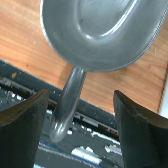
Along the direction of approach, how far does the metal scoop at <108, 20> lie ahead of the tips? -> 4.6cm
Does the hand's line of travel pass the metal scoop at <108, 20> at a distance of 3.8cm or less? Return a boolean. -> False
